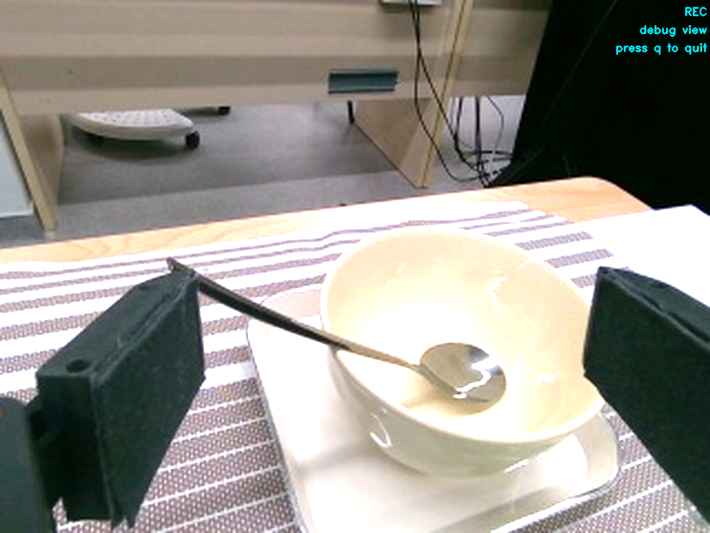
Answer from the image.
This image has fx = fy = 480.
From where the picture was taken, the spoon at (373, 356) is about 7.6 inches away.
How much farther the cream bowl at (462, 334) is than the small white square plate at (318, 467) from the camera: 2.0 inches.
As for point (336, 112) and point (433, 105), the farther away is point (336, 112).
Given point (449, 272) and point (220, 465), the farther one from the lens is point (449, 272).
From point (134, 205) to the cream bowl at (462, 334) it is 53.2 inches.
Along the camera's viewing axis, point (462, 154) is 65.2 inches out.
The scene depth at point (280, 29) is 46.1 inches.
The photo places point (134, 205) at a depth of 54.8 inches.
